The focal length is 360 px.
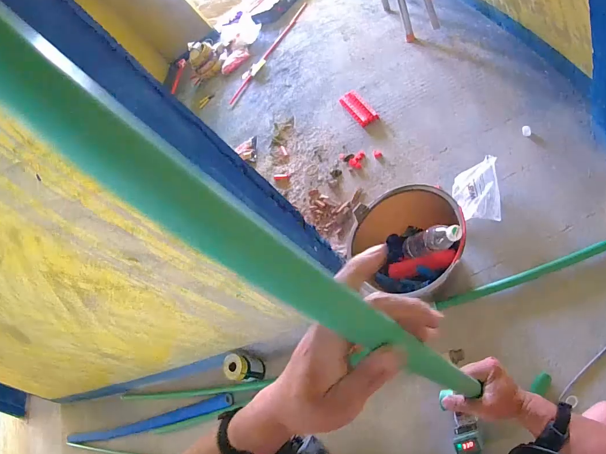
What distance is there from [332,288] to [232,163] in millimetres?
553

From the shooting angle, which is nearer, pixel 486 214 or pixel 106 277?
pixel 106 277

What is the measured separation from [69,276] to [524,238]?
1060 mm

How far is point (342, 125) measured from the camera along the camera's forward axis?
135.8cm

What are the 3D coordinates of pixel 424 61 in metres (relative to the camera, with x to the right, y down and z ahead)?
(0.491, -0.684, 1.288)

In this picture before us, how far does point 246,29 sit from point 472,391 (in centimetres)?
283.1

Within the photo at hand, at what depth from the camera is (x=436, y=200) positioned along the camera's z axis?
0.912 meters

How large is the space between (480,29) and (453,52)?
18.7cm

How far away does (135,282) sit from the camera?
64.9cm

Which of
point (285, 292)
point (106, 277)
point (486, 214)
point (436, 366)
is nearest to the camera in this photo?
point (285, 292)

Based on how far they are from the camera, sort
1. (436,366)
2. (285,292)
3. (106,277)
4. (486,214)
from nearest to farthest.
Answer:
(285,292), (436,366), (106,277), (486,214)

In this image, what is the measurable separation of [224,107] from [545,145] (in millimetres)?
1787

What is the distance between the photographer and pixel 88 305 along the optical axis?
2.289 ft

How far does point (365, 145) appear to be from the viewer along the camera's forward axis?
4.109 feet

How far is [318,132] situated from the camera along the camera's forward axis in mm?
1422

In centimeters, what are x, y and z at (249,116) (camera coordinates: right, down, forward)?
(-28.5, -58.3, 180.2)

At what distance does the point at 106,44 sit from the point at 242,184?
0.374 meters

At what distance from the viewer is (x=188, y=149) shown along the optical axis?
0.574 metres

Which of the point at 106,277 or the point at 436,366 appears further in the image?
the point at 106,277

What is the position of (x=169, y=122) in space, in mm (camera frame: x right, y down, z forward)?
(-229, -178, 557)

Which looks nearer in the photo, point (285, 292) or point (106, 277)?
point (285, 292)

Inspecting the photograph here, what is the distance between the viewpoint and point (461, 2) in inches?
52.63

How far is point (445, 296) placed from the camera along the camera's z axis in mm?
836
